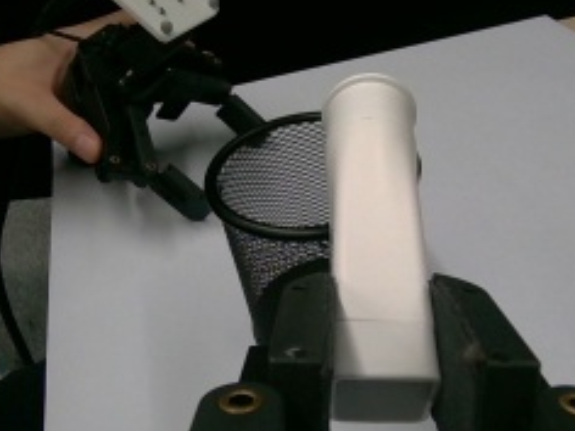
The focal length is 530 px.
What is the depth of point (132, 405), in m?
0.260
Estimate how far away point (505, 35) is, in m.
0.529
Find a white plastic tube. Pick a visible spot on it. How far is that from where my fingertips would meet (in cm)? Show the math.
Where the fingertips would meet: pixel (369, 308), depth ≈ 11.2 cm
White plastic tube: pixel (388, 371), depth ≈ 8.8 cm
Ahead = object depth − fingertip depth = 8.8 − 11.2 = -2.4 cm
Right of the fingertips ≈ 0.1 cm
Down from the fingertips ≈ 0.9 cm
Straight-line distance = √(ahead² + right² + down²) = √((-2.4)² + 0.1² + 0.9²) = 2.6 cm
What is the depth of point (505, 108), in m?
0.429
